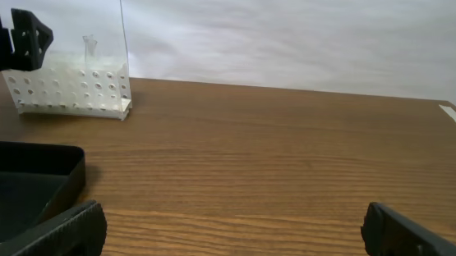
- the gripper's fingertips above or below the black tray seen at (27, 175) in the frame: below
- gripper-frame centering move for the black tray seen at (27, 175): left 10.3 in / down 5.1 in
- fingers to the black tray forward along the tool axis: 7.6 in
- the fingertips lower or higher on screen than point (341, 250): higher
